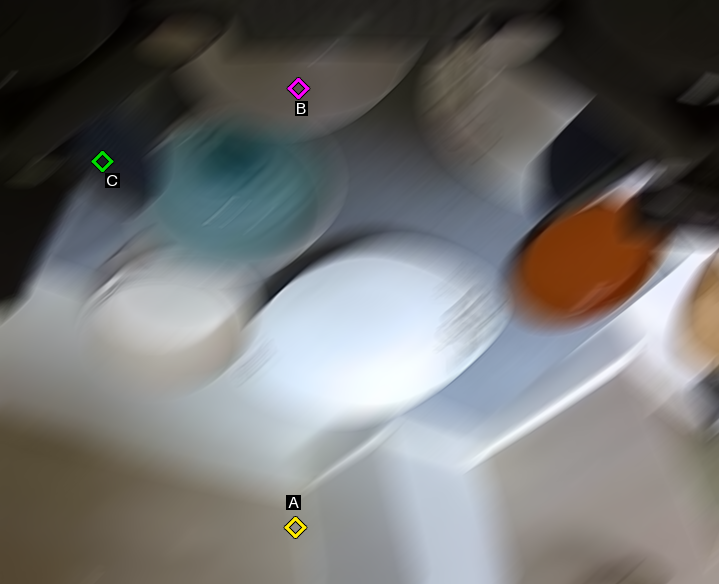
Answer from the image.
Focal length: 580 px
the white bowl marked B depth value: 29.8 cm
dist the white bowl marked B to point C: 21.2 cm
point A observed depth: 60.4 cm
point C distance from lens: 10.4 cm
